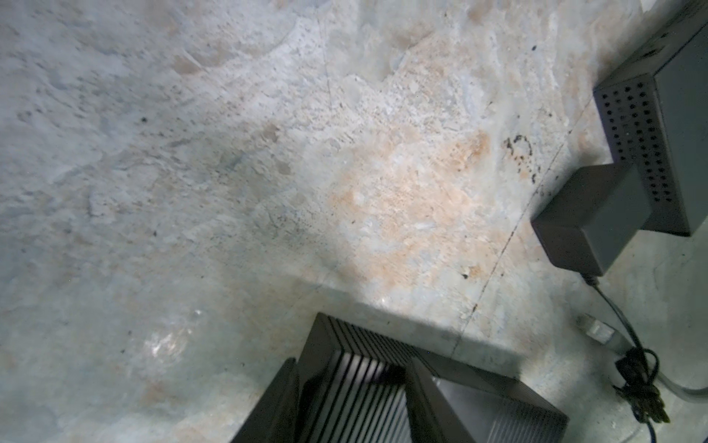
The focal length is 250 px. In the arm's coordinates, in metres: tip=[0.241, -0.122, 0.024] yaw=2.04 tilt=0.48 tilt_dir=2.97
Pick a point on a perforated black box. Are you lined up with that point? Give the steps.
Perforated black box: at (631, 126)
Spot straight below the gripper: (346, 371)
Error right in the image: about 0.177 m
Error up in the image: about 0.100 m
Image right, in the arm's axes = (cos(yaw), sin(yaw)) = (cos(2.04), sin(2.04)) = (-0.452, 0.892)
Image up, in the arm's axes = (-sin(yaw), cos(yaw)) = (-0.892, -0.452)
Move = error right * image right + error up * image up = 0.177 * (-0.452, 0.892) + 0.100 * (-0.892, -0.452) = (-0.169, 0.113) m
Goal = tip + move = (0.241, -0.122) + (-0.169, 0.113) = (0.072, -0.009) m
Length of the move = sqrt((-0.169)^2 + 0.113^2) = 0.203 m
Lined up (within 0.02 m)? 0.203 >= 0.02, so no
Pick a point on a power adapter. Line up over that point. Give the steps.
Power adapter: at (590, 219)
Spot straight below the gripper: (346, 371)
Error right in the image: about 0.126 m
Error up in the image: about 0.051 m
Image right, in the arm's axes = (cos(yaw), sin(yaw)) = (cos(2.04), sin(2.04)) = (-0.452, 0.892)
Image up, in the arm's axes = (-sin(yaw), cos(yaw)) = (-0.892, -0.452)
Move = error right * image right + error up * image up = 0.126 * (-0.452, 0.892) + 0.051 * (-0.892, -0.452) = (-0.102, 0.089) m
Goal = tip + move = (0.241, -0.122) + (-0.102, 0.089) = (0.139, -0.033) m
Length of the move = sqrt((-0.102)^2 + 0.089^2) = 0.135 m
Lined up before the move (within 0.02 m)? 0.135 >= 0.02, so no
